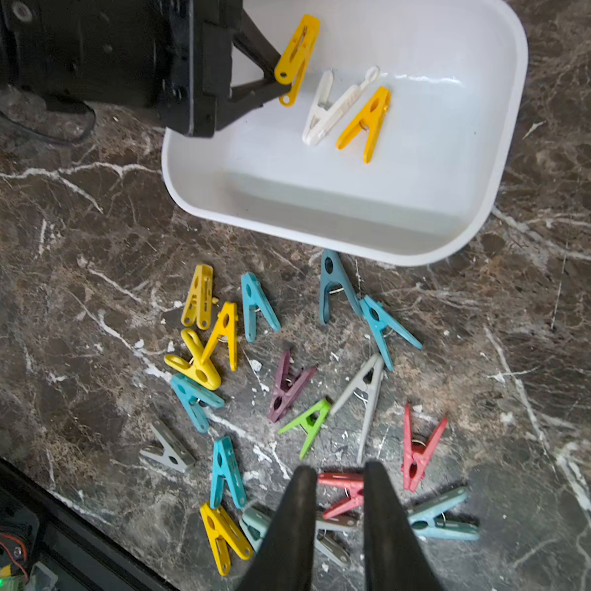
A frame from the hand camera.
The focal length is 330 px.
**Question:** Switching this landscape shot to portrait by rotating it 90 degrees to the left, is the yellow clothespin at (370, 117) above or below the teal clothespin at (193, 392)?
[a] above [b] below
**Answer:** [a]

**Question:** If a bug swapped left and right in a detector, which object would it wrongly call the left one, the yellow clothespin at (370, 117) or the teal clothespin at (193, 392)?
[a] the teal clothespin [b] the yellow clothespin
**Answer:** [b]

